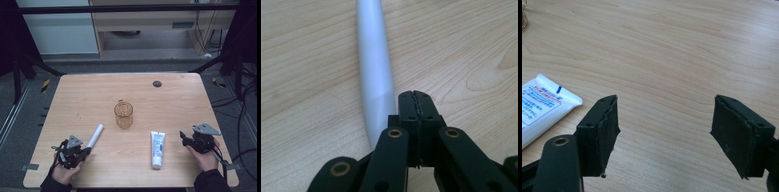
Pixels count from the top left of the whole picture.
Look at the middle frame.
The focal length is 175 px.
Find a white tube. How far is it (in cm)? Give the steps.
Pixel: (374, 68)
Endpoints: (360, 75), (391, 71)
Apparent span = √((391 − 360)² + (75 − 71)²) = 31 px
Actual span ≈ 2.4 cm
Depth = focal length × actual span / apparent span = 175 × 2.4 / 31 = 13.5 cm
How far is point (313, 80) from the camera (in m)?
0.145
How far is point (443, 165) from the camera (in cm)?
6.9
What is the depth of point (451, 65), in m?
0.162
